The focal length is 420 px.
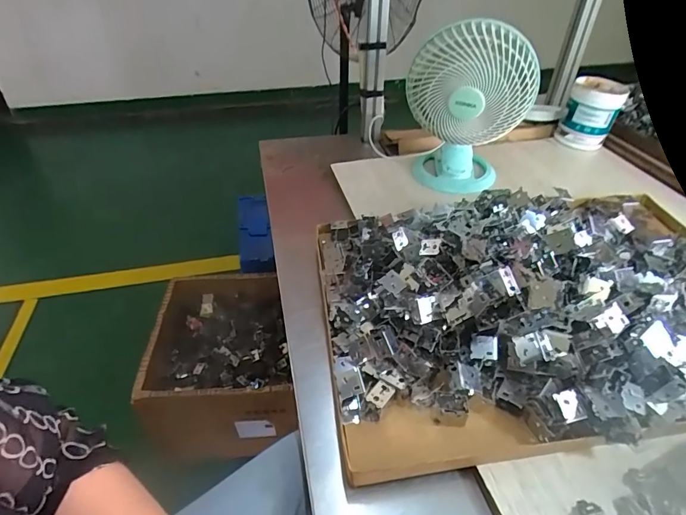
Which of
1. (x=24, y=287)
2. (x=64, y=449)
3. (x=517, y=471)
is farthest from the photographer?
(x=24, y=287)

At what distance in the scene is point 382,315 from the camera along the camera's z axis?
1.814ft

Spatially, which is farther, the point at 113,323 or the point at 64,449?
the point at 113,323

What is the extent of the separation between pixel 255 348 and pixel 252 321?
11.5cm

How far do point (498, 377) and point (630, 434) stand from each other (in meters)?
0.138

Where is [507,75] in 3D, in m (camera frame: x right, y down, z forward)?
(0.284, -0.314, 0.732)

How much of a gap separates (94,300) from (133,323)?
0.181 meters

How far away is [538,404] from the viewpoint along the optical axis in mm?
464

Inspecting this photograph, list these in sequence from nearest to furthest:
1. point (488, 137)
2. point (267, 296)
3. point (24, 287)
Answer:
1. point (488, 137)
2. point (267, 296)
3. point (24, 287)

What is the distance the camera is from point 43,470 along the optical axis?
0.957 feet

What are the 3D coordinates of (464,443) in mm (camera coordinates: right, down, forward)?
(132, 201, 459)

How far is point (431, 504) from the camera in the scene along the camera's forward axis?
0.456 metres

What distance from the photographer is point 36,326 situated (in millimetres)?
1727

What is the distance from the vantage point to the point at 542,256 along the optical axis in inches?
21.60

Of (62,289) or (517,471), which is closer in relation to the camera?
(517,471)

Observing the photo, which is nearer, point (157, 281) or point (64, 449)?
point (64, 449)

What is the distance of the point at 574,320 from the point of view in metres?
0.484

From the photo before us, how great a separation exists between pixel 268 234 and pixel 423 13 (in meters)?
1.773

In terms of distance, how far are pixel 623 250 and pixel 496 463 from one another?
37.8cm

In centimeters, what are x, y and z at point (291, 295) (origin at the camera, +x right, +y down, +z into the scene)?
(-8.6, 6.4, 70.4)

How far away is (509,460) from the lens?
1.533 ft

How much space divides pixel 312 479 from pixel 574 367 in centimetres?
31.8

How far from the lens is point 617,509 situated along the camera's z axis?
1.415ft
